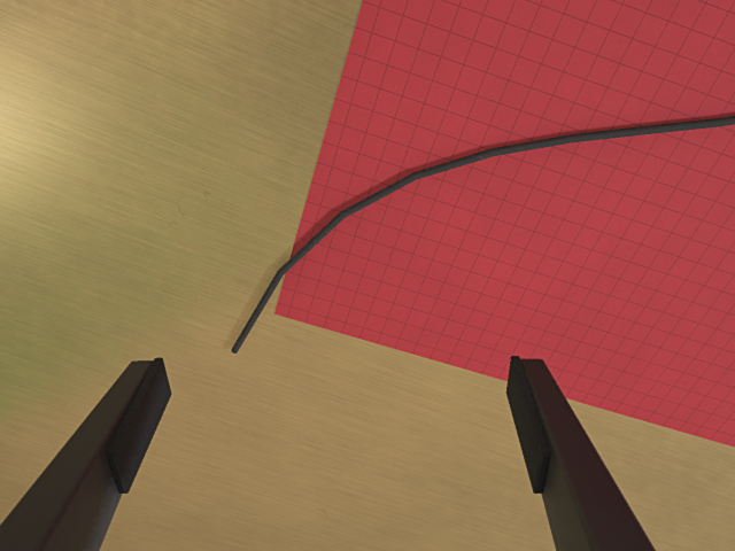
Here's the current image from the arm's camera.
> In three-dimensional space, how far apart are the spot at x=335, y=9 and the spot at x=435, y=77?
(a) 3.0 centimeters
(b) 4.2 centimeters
b
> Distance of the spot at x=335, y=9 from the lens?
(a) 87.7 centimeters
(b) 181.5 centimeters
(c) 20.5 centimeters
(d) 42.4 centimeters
c
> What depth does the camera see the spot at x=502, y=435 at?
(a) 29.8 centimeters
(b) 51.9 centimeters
a
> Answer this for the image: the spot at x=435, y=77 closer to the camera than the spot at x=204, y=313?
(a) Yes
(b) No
a
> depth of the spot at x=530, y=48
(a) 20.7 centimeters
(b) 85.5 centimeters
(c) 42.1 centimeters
a
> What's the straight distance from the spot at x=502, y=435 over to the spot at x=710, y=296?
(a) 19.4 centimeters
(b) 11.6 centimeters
b
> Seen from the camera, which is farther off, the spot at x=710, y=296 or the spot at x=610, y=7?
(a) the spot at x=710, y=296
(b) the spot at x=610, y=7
a
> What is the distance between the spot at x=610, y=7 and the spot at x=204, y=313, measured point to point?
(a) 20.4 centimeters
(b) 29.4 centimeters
a
